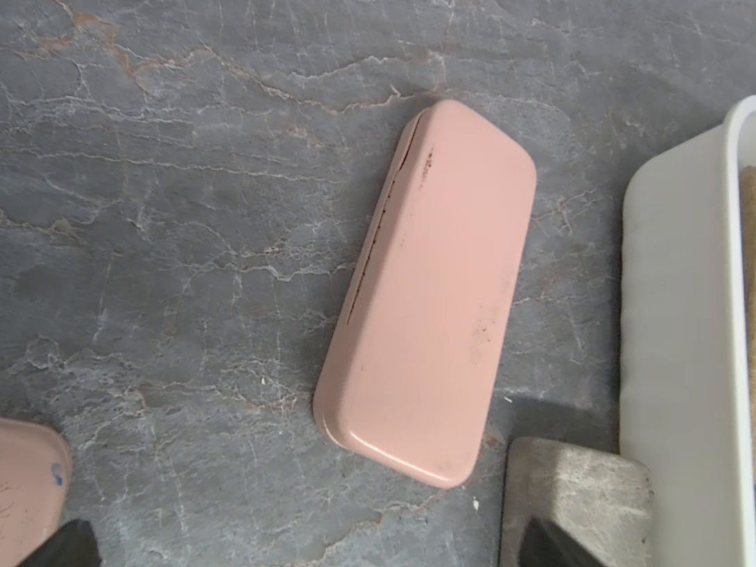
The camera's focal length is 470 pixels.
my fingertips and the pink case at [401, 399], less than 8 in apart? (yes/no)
Yes.
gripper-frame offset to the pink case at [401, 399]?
Right: 1.4 in, down: 1.6 in, forward: 3.3 in.
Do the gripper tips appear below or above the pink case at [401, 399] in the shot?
Below.
